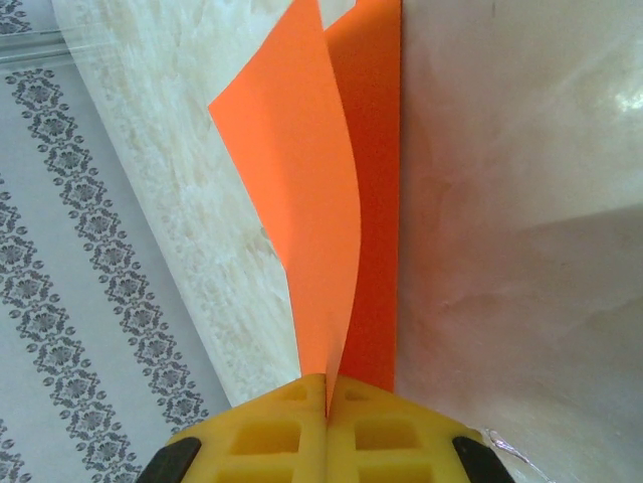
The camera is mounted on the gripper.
Point (430, 376) lies at roughly 13.5 cm from the camera.
Point (7, 389) lies at roughly 59.7 cm from the camera.
Point (526, 401) lies at roughly 10.2 cm from the camera.
Point (260, 307) lies at roughly 27.9 cm from the camera.
Point (180, 158) lies at roughly 30.5 cm from the camera.
